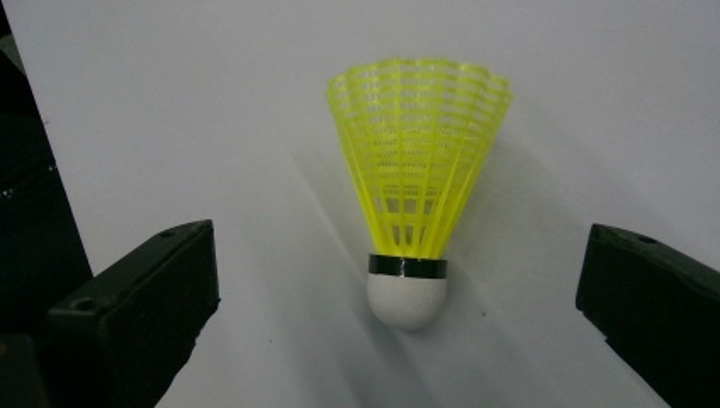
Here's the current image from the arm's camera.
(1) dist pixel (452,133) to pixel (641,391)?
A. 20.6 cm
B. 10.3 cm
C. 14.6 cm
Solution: B.
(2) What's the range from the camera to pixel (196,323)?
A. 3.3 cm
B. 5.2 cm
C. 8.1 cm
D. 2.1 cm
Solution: C.
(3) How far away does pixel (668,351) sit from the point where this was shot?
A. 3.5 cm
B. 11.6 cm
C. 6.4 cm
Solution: C.
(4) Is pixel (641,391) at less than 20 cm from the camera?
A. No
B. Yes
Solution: B.
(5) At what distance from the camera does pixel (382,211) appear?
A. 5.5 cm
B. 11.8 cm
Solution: B.
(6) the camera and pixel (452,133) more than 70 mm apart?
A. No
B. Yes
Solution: B.
